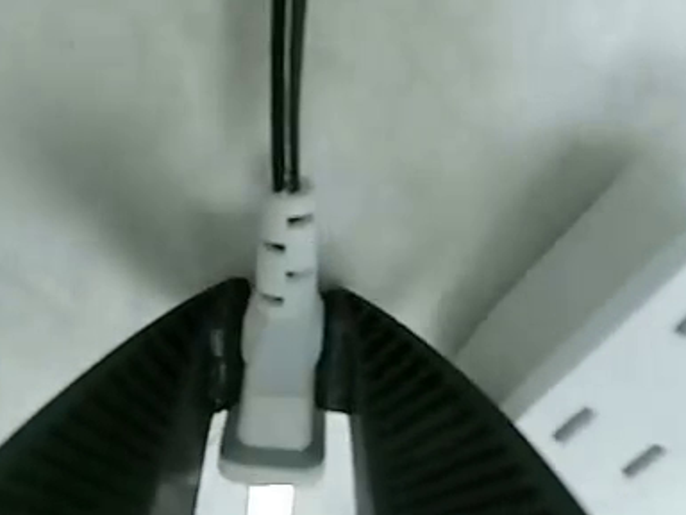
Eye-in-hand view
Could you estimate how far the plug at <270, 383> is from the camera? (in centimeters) 11.8
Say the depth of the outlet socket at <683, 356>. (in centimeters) 10.9
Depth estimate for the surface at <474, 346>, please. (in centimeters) 12.8
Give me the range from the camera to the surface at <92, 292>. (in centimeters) 12.6
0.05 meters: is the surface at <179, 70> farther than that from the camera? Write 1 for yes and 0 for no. 1
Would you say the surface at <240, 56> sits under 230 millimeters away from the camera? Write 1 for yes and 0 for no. 1
